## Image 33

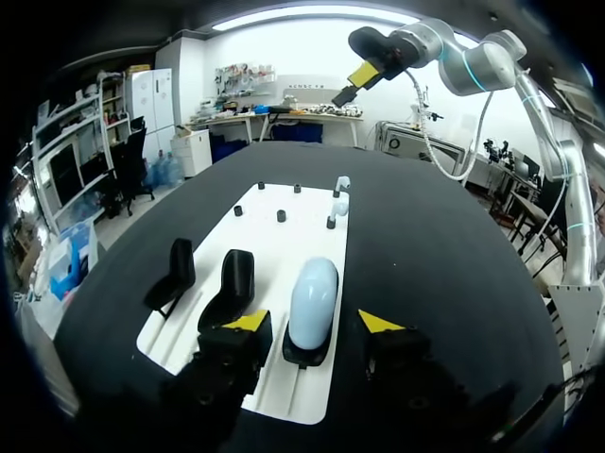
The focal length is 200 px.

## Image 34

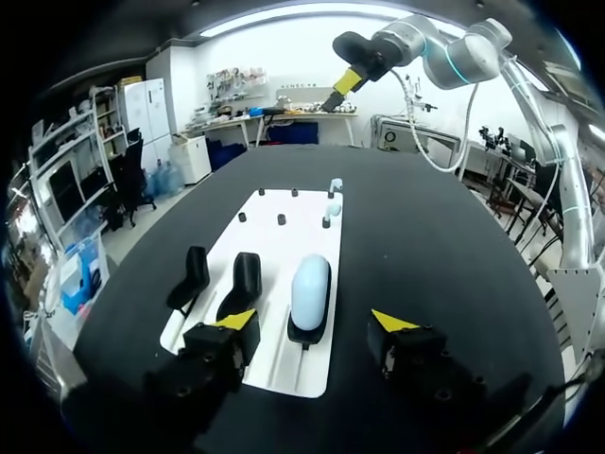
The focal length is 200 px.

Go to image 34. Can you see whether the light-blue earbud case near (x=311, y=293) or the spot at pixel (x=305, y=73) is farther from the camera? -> spot at pixel (x=305, y=73)
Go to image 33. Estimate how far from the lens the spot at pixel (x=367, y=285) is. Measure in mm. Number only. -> 182
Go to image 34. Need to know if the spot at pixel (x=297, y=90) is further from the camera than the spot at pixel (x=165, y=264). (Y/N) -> Y
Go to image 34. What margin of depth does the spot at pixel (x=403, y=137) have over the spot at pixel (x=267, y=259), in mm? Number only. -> 2167
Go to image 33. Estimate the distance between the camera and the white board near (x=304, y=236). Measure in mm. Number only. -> 221
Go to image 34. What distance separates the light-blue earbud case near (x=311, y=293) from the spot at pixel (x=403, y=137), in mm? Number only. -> 2967
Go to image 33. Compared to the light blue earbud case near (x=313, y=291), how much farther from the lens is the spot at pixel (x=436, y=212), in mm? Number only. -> 202
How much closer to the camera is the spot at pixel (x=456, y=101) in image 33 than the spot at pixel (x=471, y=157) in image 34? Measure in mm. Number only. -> 542
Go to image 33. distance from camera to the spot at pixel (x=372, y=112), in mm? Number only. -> 2357
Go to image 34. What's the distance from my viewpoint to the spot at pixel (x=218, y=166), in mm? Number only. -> 2628
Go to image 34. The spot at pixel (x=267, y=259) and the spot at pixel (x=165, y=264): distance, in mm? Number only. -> 156
